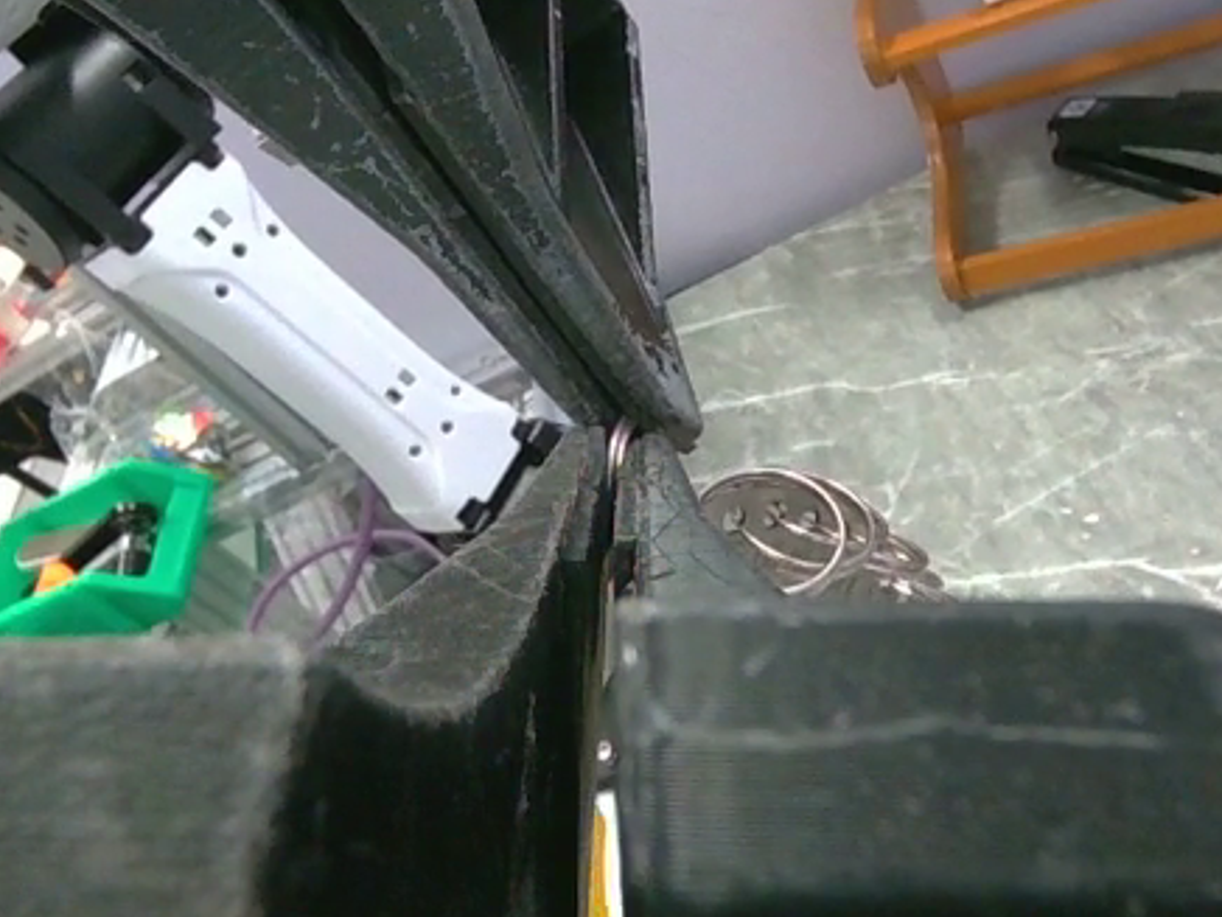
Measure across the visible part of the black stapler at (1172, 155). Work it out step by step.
Real size: about 5.9 cm
Edges: (1172, 96), (1172, 200)
Apparent size = 200 - 96 = 104 px
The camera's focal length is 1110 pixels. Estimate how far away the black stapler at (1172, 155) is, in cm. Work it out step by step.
Distance = focal length * real size / apparent size = 1110 * 5.9 / 104 = 63.0 cm
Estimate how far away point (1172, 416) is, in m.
0.547
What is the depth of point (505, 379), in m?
0.837
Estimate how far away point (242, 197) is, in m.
0.499
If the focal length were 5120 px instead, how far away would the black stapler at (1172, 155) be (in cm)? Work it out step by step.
Distance = focal length * real size / apparent size = 5120 * 5.9 / 104 = 290.5 cm
